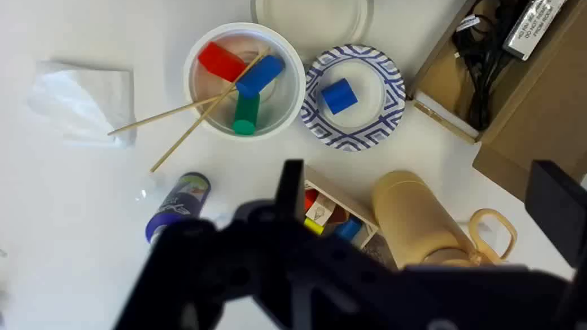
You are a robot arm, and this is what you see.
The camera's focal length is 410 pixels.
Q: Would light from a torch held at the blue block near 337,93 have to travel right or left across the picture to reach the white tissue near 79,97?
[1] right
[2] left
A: 2
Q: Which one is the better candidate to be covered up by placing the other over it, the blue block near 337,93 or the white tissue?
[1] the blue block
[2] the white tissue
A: 1
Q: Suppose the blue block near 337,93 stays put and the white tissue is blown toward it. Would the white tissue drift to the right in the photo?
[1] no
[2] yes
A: 2
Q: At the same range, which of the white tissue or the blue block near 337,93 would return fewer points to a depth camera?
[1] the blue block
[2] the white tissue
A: 1
